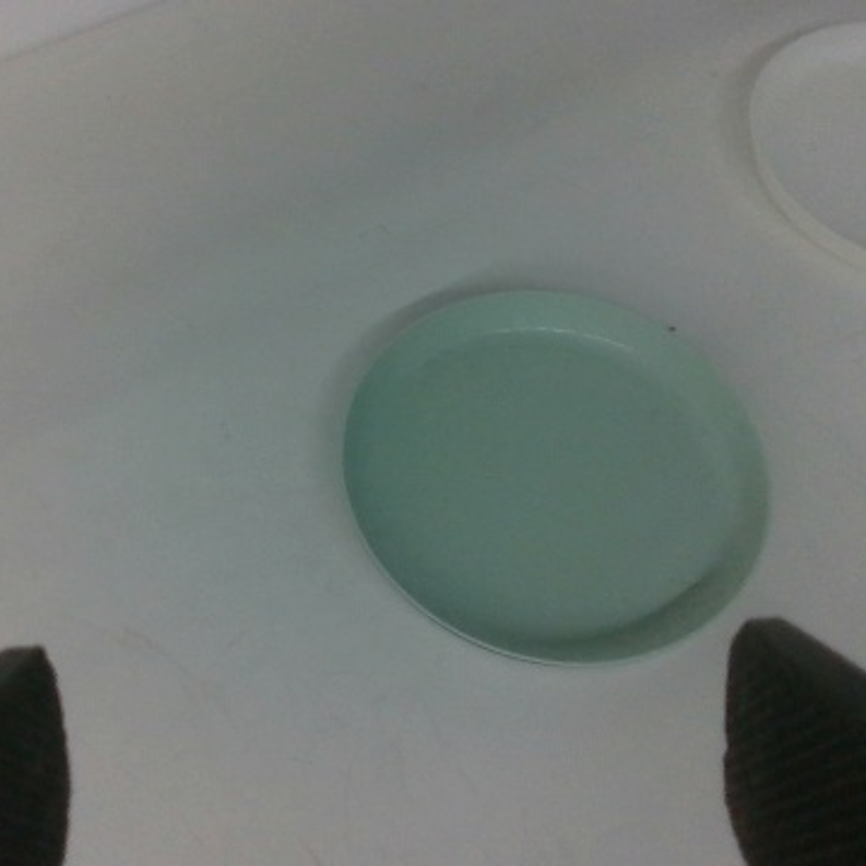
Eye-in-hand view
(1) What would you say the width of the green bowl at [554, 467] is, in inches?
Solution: 7.3 in
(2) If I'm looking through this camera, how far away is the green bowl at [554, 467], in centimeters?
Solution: 49.3 cm
